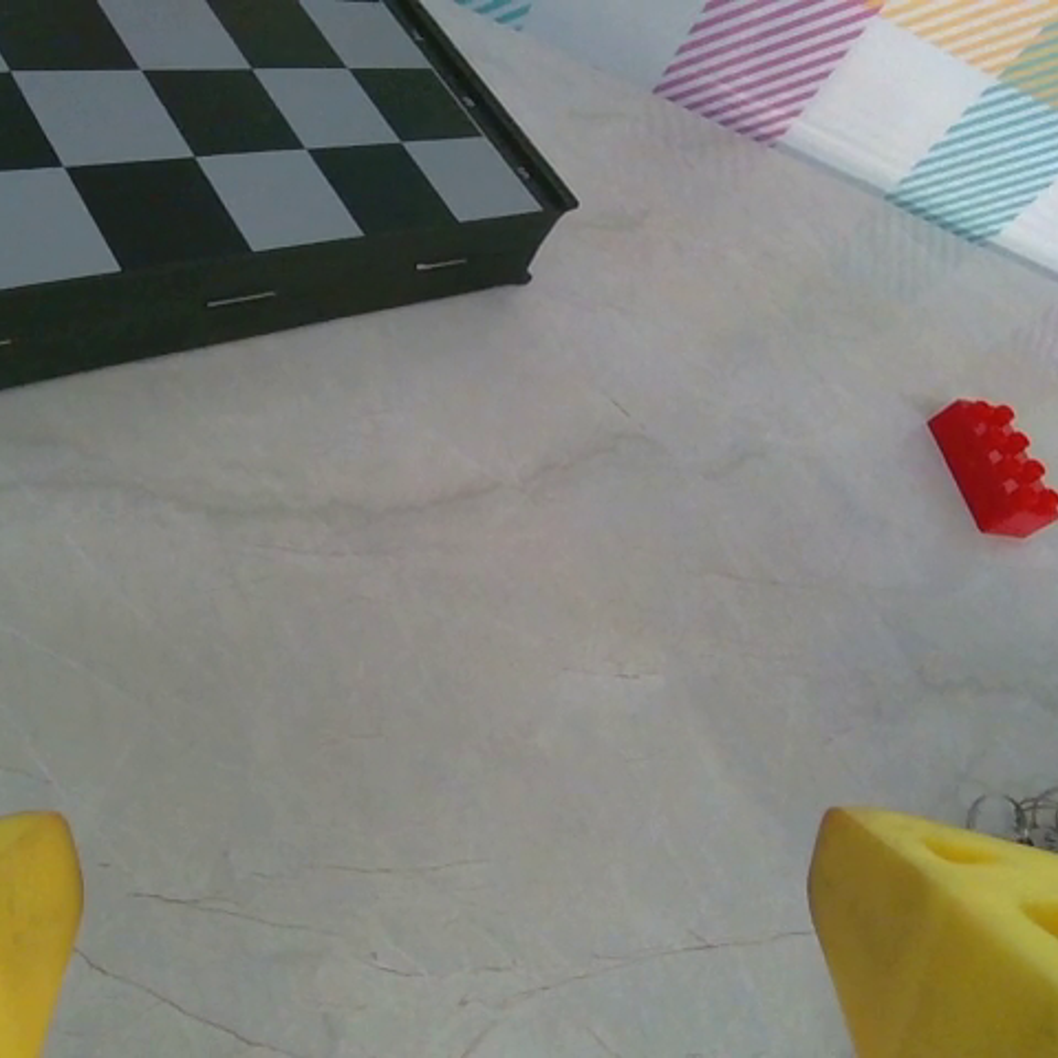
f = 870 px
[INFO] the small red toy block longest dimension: 3 inches
